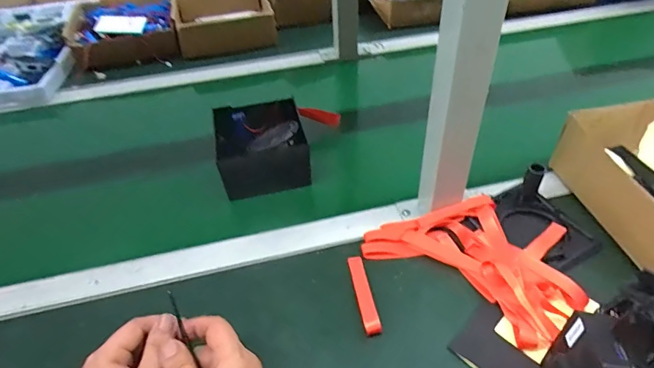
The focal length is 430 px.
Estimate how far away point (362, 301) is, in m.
0.446
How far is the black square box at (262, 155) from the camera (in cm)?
58.3
